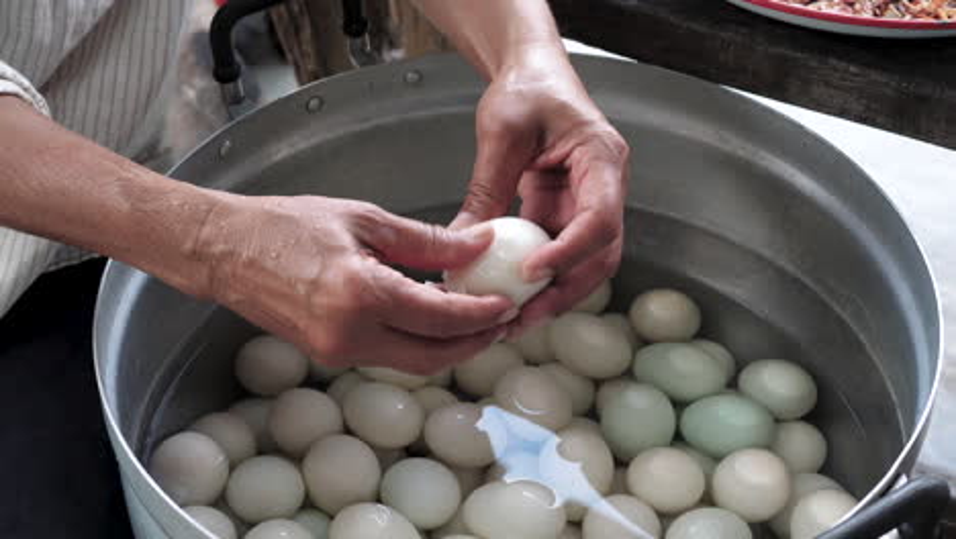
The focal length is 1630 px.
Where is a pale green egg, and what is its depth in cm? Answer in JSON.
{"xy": [726, 425], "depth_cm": 95.5}
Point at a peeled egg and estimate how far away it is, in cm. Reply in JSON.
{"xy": [503, 262], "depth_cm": 86.2}
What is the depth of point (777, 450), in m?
0.96
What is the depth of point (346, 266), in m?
0.79
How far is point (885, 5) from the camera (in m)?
1.10
